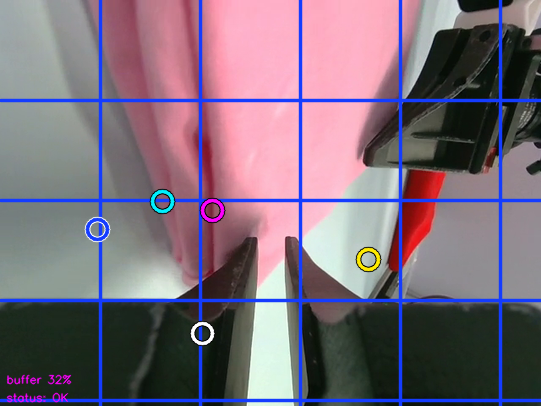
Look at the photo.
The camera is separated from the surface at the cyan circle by 122mm.
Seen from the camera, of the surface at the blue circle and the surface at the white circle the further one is the surface at the blue circle.
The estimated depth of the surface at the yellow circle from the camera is 453mm.
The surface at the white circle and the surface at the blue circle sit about 82mm from each other.
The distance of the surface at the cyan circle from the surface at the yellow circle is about 380mm.
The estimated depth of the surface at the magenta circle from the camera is 121mm.
